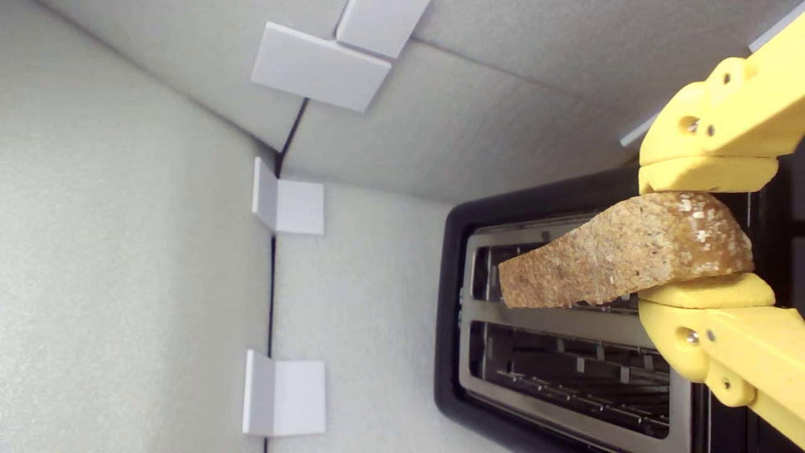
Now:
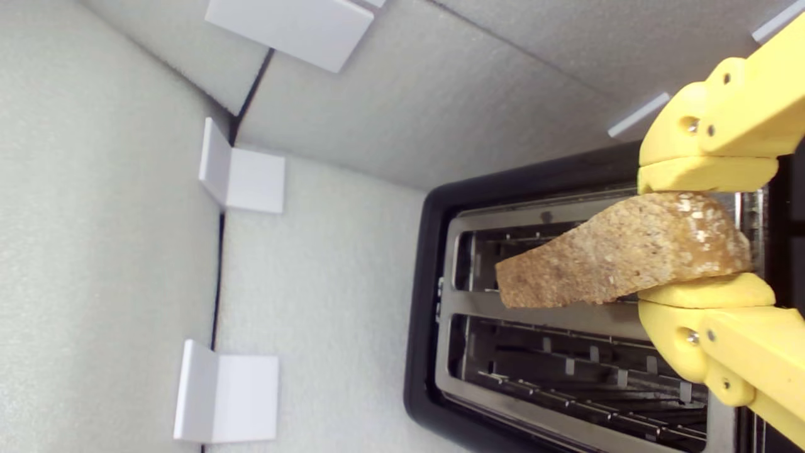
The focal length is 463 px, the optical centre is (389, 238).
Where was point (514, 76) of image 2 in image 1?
[522, 102]
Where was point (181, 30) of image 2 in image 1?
[230, 88]
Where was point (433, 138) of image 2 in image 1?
[455, 158]
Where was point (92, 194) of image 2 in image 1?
[169, 234]
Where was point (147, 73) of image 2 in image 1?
[204, 125]
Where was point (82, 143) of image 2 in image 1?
[158, 193]
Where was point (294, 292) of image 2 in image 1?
[337, 303]
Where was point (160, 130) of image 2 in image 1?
[218, 173]
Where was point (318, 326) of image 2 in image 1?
[360, 333]
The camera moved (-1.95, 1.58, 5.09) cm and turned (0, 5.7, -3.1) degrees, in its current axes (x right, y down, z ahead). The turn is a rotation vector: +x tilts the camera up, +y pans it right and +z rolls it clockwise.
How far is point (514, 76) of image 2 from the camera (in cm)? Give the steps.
Same point in image 1: (522, 102)
Lens distortion: small
With the camera's turn undone = (522, 102) rotated by (0, -5.7, 3.1) degrees = (480, 111)
Disparity in y = 111 - 76 = 35 px
Pixels from centre = 111 - 238 = -127 px
Depth = (focal length * move down - pixels from centre * move ahead) / disparity = (463 * 1.58 - (-127) * 5.09) / 35 = (731.54 - (-646.43)) / 35 = 1377.97 / 35 = 39.4 cm
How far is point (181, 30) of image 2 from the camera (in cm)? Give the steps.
Same point in image 1: (230, 88)
Lens distortion: small
With the camera's turn undone = (230, 88) rotated by (0, -5.7, 3.1) degrees = (185, 72)
Disparity in y = 72 - 30 = 42 px
Pixels from centre = 72 - 238 = -166 px
Depth = (focal length * move down - pixels from centre * move ahead) / disparity = (463 * 1.58 - (-166) * 5.09) / 42 = (731.54 - (-844.94)) / 42 = 1576.48 / 42 = 37.5 cm
